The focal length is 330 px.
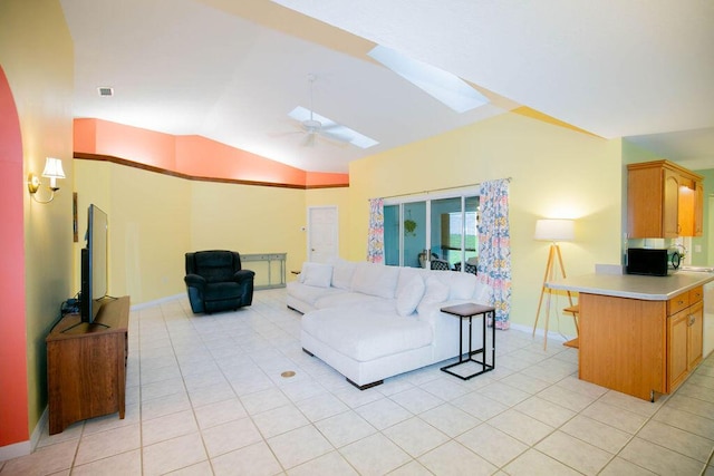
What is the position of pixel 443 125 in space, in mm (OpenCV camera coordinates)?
(1369, -1783, 5277)

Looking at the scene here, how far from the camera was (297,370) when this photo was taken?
3258mm

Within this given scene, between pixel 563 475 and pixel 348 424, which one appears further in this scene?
pixel 348 424

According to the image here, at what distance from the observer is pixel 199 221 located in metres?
7.20

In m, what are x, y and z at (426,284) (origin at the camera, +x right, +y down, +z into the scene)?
(0.75, 0.50, 3.57)

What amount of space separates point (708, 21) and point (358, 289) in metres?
4.05

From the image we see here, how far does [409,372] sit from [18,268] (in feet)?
9.94

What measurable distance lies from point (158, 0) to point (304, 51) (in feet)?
5.04

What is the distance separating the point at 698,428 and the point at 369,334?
235 cm

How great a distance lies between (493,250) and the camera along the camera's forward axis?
4676 millimetres

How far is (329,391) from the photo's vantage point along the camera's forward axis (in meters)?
2.83

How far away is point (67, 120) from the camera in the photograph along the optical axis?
3.35 m

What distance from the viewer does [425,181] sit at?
19.2ft

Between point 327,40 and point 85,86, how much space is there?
376 cm

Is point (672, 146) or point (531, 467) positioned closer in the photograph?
point (531, 467)

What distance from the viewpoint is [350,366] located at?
2910 millimetres

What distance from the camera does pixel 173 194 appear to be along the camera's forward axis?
6645 mm

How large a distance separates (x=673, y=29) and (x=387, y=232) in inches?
208

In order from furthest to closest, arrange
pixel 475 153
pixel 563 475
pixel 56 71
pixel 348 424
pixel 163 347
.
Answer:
pixel 475 153
pixel 163 347
pixel 56 71
pixel 348 424
pixel 563 475

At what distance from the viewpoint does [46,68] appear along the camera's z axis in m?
2.60

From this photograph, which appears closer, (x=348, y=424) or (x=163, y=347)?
(x=348, y=424)

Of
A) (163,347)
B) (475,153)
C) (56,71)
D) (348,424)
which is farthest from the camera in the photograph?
(475,153)

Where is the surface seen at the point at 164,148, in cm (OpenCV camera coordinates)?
(-417, -193, 722)
